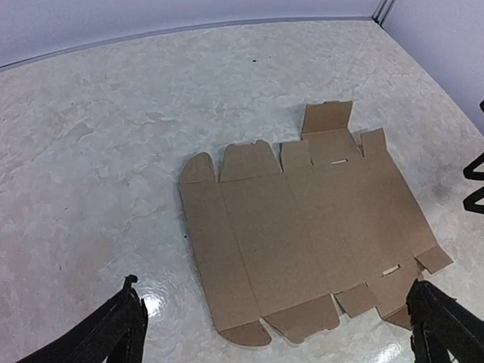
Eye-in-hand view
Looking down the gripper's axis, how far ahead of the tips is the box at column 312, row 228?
24.2 centimeters
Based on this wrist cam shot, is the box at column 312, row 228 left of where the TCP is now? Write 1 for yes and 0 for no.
0
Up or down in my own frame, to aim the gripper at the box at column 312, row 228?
down
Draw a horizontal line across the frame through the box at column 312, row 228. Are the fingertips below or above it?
below
